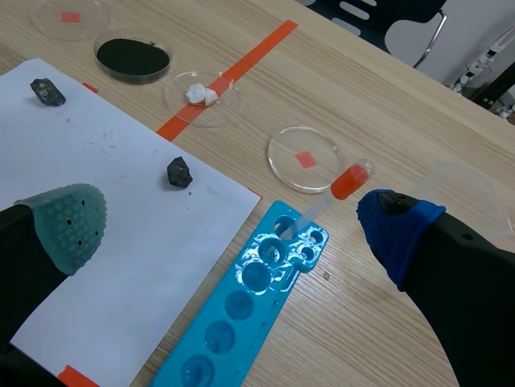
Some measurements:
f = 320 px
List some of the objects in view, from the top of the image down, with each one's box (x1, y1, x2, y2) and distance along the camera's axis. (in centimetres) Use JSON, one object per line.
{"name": "clear petri dish", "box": [29, 0, 111, 40], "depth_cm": 38.1}
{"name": "petri dish with black powder", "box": [94, 28, 172, 85], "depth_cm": 37.6}
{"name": "white paper sheet", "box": [0, 60, 258, 387], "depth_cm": 29.1}
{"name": "clear petri dish", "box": [164, 71, 241, 127], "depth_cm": 36.5}
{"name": "black rock", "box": [31, 78, 66, 106], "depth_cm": 30.5}
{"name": "white rock", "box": [186, 84, 206, 105], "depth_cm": 35.9}
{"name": "white rock", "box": [205, 88, 218, 106], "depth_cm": 36.4}
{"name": "clear petri dish", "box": [268, 126, 344, 194], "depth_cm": 36.4}
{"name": "black rock", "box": [167, 156, 193, 189], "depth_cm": 29.8}
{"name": "plastic pipette", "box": [280, 160, 375, 239], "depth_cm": 16.2}
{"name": "clear petri dish", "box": [410, 162, 513, 241], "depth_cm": 40.2}
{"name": "blue test tube rack", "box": [151, 201, 329, 387], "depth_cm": 20.6}

